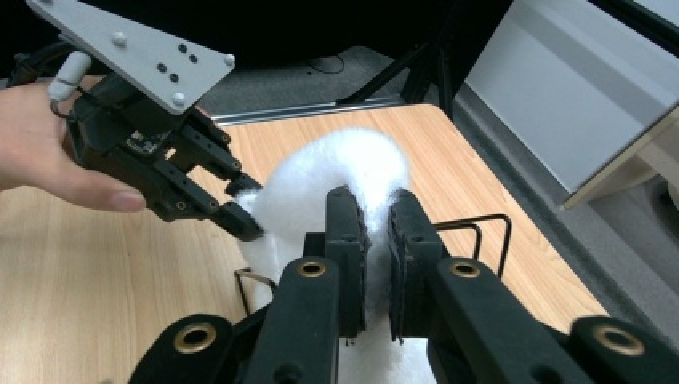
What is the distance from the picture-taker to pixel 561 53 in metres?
1.253

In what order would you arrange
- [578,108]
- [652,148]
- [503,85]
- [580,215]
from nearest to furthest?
[652,148], [578,108], [580,215], [503,85]

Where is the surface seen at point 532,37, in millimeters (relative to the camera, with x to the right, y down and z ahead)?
(747, -595, 1334)

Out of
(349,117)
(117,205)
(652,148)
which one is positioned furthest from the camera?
(652,148)

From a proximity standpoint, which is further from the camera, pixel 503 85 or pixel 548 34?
pixel 503 85

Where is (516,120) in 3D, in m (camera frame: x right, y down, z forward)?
(0.762, -0.304, 1.488)

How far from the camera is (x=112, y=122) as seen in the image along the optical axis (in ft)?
0.637

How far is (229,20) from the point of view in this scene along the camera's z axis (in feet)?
4.315

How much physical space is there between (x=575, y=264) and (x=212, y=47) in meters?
1.588

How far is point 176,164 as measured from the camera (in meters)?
0.263

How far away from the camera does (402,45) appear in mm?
1698

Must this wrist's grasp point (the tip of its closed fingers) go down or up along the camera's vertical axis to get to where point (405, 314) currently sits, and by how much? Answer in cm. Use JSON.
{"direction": "down", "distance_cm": 2.2}

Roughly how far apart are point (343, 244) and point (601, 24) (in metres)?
1.454

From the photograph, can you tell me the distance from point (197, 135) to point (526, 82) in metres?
1.501

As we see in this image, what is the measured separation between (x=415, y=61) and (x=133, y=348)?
1.451 m

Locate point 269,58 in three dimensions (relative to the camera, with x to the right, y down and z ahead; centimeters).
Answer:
(-30.7, -59.4, 154.6)

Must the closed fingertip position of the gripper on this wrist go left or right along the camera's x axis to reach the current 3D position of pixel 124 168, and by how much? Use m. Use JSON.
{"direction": "left", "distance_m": 0.132}

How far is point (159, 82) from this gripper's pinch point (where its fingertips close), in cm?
12.6

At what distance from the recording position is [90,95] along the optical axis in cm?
18.7

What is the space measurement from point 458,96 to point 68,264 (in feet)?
5.714

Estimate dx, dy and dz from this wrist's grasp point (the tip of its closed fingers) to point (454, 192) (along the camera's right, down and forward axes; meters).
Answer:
(0.149, -0.005, 0.365)

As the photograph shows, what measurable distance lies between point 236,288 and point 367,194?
27.1 cm

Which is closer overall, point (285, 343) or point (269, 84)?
point (285, 343)

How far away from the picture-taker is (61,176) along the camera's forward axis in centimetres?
19.2

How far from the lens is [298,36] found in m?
1.496

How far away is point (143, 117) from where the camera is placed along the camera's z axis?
19.1 cm

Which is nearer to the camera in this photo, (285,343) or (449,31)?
(285,343)
